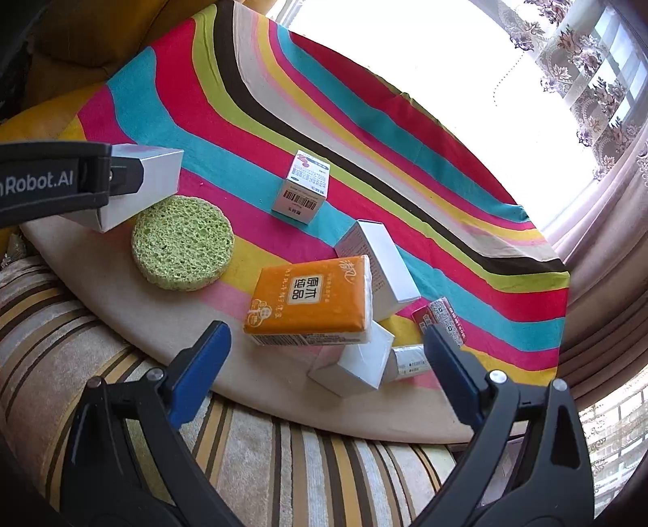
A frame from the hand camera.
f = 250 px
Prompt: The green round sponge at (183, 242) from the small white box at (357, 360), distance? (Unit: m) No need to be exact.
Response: 0.13 m

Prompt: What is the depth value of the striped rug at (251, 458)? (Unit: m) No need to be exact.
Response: 0.09 m

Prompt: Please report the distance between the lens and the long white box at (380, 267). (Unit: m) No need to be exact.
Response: 0.19 m

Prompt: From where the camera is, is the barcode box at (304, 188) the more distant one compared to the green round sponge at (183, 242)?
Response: yep

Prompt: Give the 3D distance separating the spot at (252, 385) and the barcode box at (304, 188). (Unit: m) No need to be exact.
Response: 0.16 m

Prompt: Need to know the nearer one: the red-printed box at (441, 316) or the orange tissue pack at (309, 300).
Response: the orange tissue pack

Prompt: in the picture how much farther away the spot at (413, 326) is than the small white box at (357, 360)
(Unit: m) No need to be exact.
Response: 0.10 m

